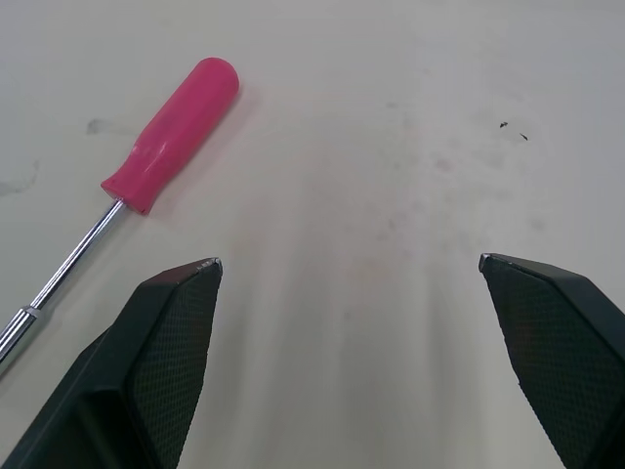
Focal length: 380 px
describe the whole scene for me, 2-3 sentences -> A pale surface with faint smudges and a couple of small black specks fills the view. A pink-handled screwdriver with a shiny metal shaft lies at the left, its far end cut off by the frame edge. Two dark gripper fingers reach in from the lower left and lower right, with nothing held between them.
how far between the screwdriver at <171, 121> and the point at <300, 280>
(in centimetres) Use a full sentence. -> The point at <300, 280> lies at a distance from the screwdriver at <171, 121> of about 9 cm.
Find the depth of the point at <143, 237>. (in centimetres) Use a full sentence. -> The scene depth at the point at <143, 237> is 17 cm.
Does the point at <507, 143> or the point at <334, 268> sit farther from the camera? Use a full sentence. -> Between the point at <507, 143> and the point at <334, 268>, the greater distance from the camera belongs to the point at <507, 143>.
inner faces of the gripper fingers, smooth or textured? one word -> Textured
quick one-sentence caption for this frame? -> A screwdriver with a pink handle lies on a pale, smudged surface, with two dark gripper fingers at the bottom of the view.
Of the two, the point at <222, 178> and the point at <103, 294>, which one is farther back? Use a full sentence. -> Of the point at <222, 178> and the point at <103, 294>, the camera is farther from the point at <222, 178>.
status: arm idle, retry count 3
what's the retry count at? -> The retry count is 3.
